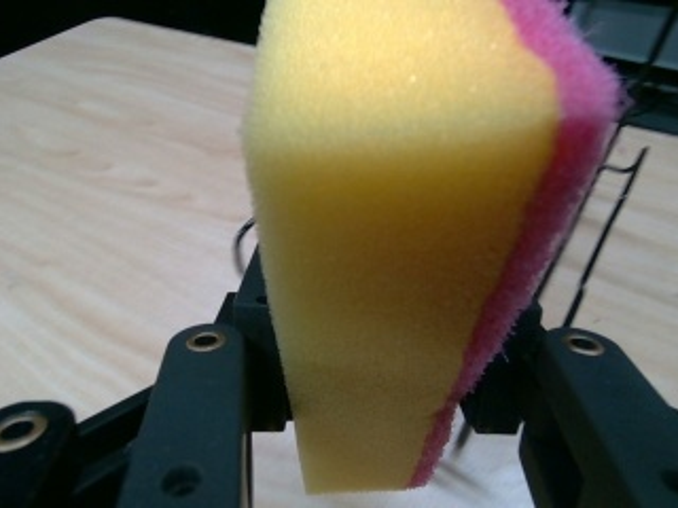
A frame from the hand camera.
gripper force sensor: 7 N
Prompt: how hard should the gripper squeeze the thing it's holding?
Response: gently, it's soft and squishy

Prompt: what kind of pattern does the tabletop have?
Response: light wood grain

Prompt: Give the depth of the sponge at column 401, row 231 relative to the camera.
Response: ~1.6 in

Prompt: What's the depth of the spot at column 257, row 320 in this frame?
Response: ~3.0 in

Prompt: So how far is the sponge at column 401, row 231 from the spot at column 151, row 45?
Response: ~23.0 in

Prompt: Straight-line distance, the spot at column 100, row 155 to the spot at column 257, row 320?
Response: ~14.1 in

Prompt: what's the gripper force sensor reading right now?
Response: the gripper force sensor reads 7 N.

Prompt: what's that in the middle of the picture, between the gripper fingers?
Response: it's a yellow sponge with a pink scrubbing side.

